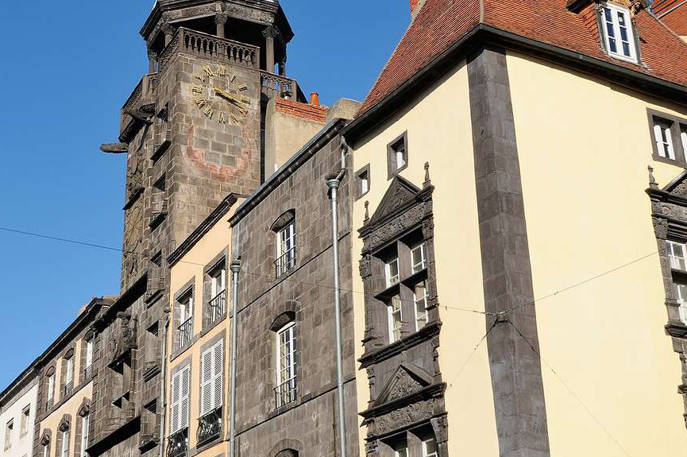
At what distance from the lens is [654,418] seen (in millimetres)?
17650

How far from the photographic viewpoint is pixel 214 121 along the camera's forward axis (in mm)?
32604

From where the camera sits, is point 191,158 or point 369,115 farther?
point 191,158

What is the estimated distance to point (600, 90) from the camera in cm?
1998

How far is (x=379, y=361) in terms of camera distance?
65.0 feet

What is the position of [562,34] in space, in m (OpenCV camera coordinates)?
(4.04, -3.57, 20.32)

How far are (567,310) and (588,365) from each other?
898mm

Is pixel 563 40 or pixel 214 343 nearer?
pixel 563 40

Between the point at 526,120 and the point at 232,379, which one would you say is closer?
the point at 526,120

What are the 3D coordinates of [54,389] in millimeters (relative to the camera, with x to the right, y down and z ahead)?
(-11198, 6242, 42716)

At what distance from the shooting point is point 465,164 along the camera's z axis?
61.2 feet

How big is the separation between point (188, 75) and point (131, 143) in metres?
5.39

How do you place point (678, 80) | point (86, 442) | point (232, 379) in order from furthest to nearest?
point (86, 442)
point (232, 379)
point (678, 80)

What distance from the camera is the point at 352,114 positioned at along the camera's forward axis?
2375 centimetres

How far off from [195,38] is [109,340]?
34.4ft

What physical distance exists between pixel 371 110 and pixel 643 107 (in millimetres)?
5107

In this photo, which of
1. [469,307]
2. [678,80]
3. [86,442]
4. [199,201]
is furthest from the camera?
[86,442]

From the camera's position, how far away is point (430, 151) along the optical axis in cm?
1979

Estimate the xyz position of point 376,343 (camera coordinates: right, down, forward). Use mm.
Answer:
(585, 2074, 19999)

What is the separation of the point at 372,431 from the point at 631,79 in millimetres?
7952

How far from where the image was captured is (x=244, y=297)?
85.0 ft

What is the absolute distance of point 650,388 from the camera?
58.6 ft

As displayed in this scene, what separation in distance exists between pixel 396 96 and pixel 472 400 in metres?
6.32
